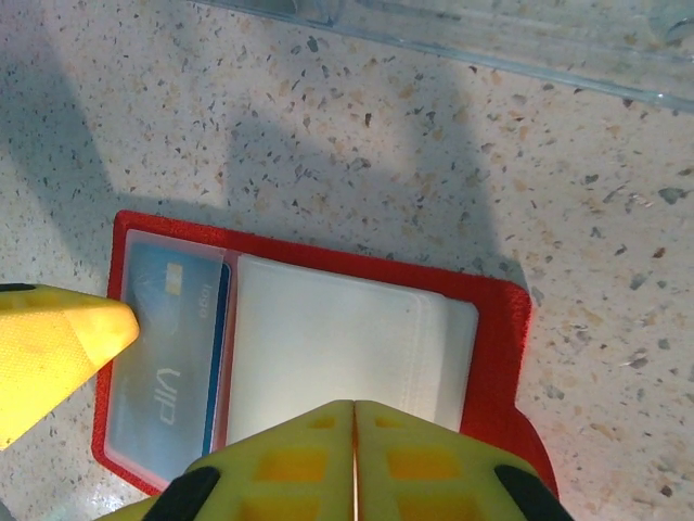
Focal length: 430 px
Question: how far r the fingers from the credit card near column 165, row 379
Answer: Approximately 97 millimetres

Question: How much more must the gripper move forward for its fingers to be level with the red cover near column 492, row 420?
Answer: Approximately 7 millimetres

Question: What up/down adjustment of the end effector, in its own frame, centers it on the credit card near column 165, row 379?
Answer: Down 37 millimetres

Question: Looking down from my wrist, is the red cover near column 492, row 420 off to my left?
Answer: No

